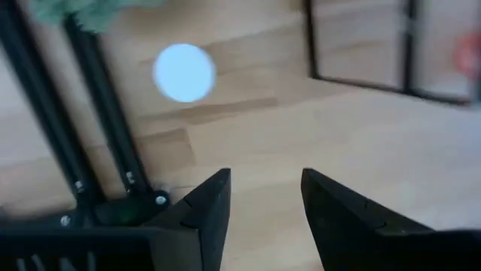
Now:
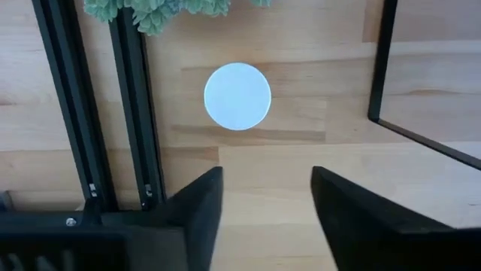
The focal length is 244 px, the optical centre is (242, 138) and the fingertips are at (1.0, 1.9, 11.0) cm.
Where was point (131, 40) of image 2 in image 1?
[85, 43]
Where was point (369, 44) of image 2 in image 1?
[296, 12]
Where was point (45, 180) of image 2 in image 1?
[34, 188]
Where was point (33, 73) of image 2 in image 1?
out of view
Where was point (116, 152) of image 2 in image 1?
[94, 149]
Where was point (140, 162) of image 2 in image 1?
[118, 154]
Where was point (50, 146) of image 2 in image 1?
[32, 155]
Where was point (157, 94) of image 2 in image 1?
[121, 90]
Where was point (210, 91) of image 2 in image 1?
[166, 77]
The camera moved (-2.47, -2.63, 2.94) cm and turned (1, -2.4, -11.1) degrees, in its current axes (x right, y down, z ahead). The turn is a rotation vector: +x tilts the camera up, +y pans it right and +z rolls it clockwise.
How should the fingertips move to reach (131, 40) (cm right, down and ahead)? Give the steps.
Same point in image 1: (85, 43)
Lens distortion: small
Corrected for the turn = (85, 43) rotated by (-1, 2.4, 11.1) degrees = (120, 24)
Parallax in y = 24 − 40 = -16 px
Pixels from centre = 24 − 138 = -114 px
Depth = (focal length × move down − pixels from centre × move ahead) ÷ parallax = (244 × (-2.63) − (-114) × 2.94) ÷ (-16) = (-641.72 − (-335.16)) ÷ (-16) = -306.56 ÷ (-16) = 19.2 cm
Right of the camera = (x − centre x) × depth ÷ focal length = (131 − 242) × 19.2 ÷ 244 = -8.7 cm
Down from the camera = (y − centre y) × depth ÷ focal length = (40 − 138) × 19.2 ÷ 244 = -7.7 cm
Offset = (right, down, depth) − fingertips = (-8.7, -7.7, 19.2) − (1.0, 1.9, 11.0) = (-9.7, -9.6, 8.2) cm
Would closing now pinch that exact spot? no
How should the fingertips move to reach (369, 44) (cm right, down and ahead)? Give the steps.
Same point in image 1: (296, 12)
Lens distortion: small
Corrected for the turn = (296, 12) rotated by (-1, 2.4, 11.1) degrees = (329, 30)
Parallax in x = 329 − 369 = -40 px
Pixels from centre = 329 − 242 = 87 px
Depth = (focal length × move right − pixels from centre × move ahead) ÷ parallax = (244 × (-2.47) − 87 × 2.94) ÷ (-40) = (-602.68 − 255.78) ÷ (-40) = -858.46 ÷ (-40) = 21.5 cm
Right of the camera = (x − centre x) × depth ÷ focal length = (369 − 242) × 21.5 ÷ 244 = 11.2 cm
Down from the camera = (y − centre y) × depth ÷ focal length = (44 − 138) × 21.5 ÷ 244 = -8.3 cm
Offset = (right, down, depth) − fingertips = (11.2, -8.3, 21.5) − (1.0, 1.9, 11.0) = (10.2, -10.2, 10.5) cm
Would closing now pinch that exact spot? no
